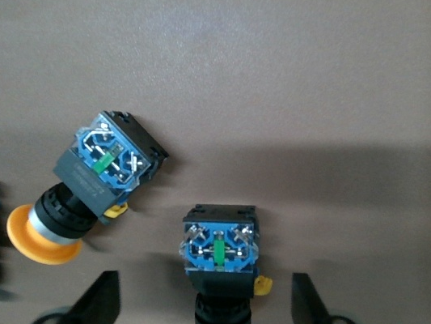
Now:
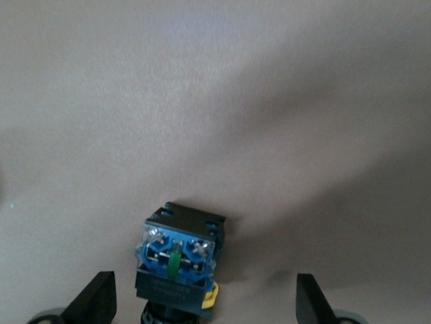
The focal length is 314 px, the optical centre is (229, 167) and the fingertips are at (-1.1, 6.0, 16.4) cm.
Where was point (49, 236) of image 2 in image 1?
out of view
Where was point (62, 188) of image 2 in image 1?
[39, 40]
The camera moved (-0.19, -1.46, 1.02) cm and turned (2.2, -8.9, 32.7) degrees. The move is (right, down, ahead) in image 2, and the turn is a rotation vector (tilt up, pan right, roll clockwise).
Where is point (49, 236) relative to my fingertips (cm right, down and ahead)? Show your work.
Match in image 1: out of view, so can't triangulate
Depth by eye ≈ 18.2 cm
Right of the camera = (x - centre x) * depth / focal length = (49 - 229) * 18.2 / 314 = -10.4 cm
Down from the camera = (y - centre y) * depth / focal length = (236 - 167) * 18.2 / 314 = 4.0 cm
Offset = (right, down, depth) - fingertips = (-10.4, 4.0, 18.2) - (-1.1, 6.0, 16.4) = (-9.3, -2.0, 1.8) cm
Between the fingers? no
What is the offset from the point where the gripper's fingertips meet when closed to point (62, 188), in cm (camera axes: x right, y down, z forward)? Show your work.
Match in image 1: (39, 40)
Lens distortion: small
With the camera's turn undone = (39, 40) rotated by (-2.2, 8.9, -32.7) degrees = (69, 161)
Shift in y = 161 - 188 = -27 px
Pixels from centre = 161 - 167 = -6 px
Depth = (focal length * move down - pixels from centre * move ahead) / shift = (314 * (-1.46) - (-6) * 1.02) / (-27) = (-458.44 - (-6.12)) / (-27) = -452.32 / (-27) = 16.8 cm
Right of the camera = (x - centre x) * depth / focal length = (62 - 229) * 16.8 / 314 = -8.9 cm
Down from the camera = (y - centre y) * depth / focal length = (188 - 167) * 16.8 / 314 = 1.1 cm
Offset = (right, down, depth) - fingertips = (-8.9, 1.1, 16.8) - (-1.1, 6.0, 16.4) = (-7.8, -4.9, 0.4) cm
Between the fingers? no
